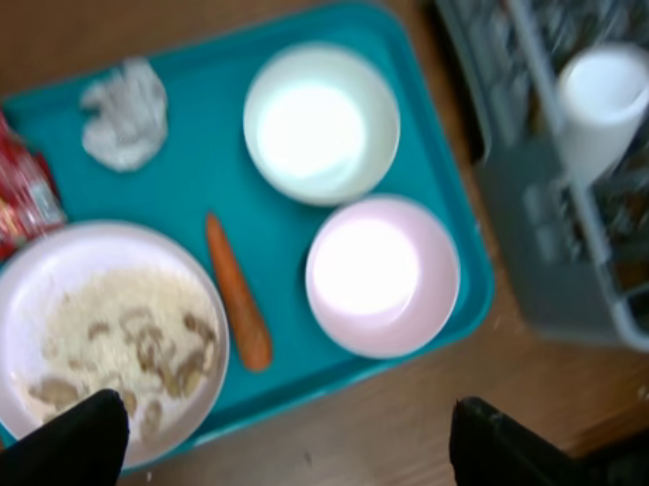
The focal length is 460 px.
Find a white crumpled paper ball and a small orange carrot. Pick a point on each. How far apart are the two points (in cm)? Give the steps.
White crumpled paper ball: pixel (124, 115), depth: about 32.6 cm
Small orange carrot: pixel (238, 292), depth: about 35.6 cm
Offset across the image: about 15.1 cm
Depth offset = 35.6 - 32.6 = 3.0 cm
Straight-line distance = sqrt(offset across the image^2 + depth offset^2) = sqrt(15.1^2 + 3.0^2) = 15.4 cm
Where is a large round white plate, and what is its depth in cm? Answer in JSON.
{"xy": [16, 287], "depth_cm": 34.1}
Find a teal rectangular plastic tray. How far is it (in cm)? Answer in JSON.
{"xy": [198, 160], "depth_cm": 37.8}
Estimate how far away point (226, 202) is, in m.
0.379
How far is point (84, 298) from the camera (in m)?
0.354
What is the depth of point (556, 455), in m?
0.068
